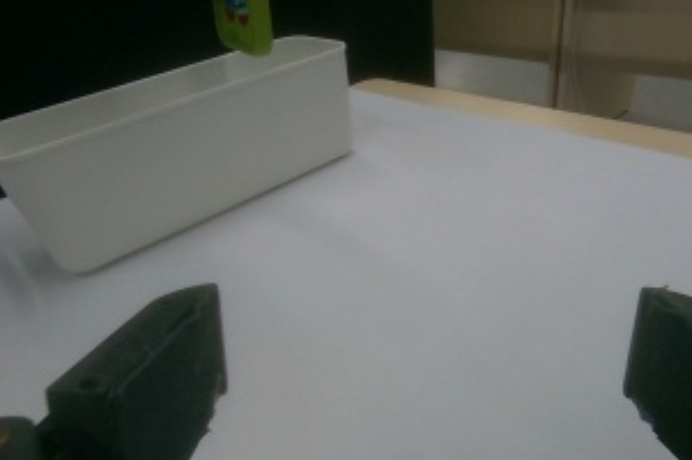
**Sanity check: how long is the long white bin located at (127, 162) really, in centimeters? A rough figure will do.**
26 centimeters.

